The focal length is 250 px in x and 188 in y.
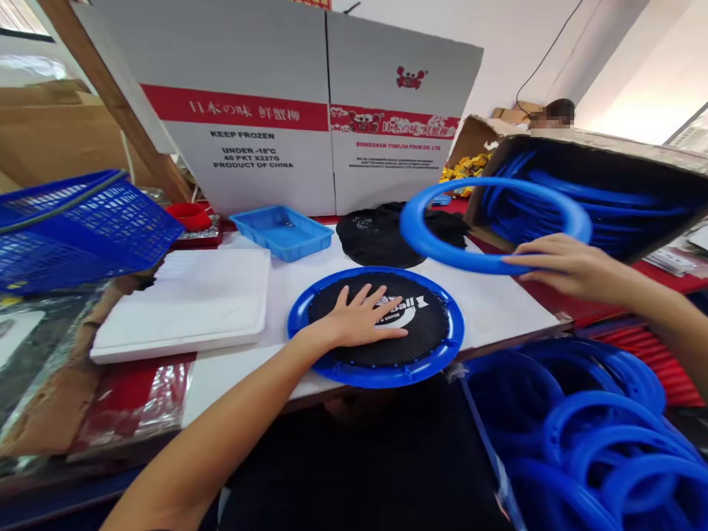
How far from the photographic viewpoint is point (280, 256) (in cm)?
56.5

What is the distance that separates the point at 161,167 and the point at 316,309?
19.71 inches

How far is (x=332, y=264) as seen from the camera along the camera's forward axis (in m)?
0.57

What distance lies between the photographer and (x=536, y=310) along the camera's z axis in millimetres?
452

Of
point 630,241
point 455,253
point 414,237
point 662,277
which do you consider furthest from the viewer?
point 662,277

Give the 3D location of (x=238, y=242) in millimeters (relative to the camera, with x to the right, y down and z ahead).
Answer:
(-249, -68, 616)

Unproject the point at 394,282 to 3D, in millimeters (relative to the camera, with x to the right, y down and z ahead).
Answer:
(83, 44, 496)

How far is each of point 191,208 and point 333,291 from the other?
411 mm

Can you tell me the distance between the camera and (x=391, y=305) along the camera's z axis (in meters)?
0.44

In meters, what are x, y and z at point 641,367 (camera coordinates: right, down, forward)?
(0.767, 0.367, 0.529)

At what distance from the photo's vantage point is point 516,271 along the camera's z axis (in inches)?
11.37

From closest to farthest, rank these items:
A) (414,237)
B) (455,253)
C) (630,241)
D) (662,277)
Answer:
(455,253) < (414,237) < (630,241) < (662,277)

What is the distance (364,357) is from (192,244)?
37.55 inches

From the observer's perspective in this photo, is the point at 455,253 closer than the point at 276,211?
Yes

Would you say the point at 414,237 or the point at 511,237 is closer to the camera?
the point at 414,237

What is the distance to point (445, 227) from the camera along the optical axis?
24.21 inches

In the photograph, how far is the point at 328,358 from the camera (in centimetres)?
36.4

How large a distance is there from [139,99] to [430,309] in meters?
0.66

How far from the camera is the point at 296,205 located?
680mm

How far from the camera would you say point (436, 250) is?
35.1 cm

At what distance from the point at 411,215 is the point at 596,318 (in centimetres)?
50.8

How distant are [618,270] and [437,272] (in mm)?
338
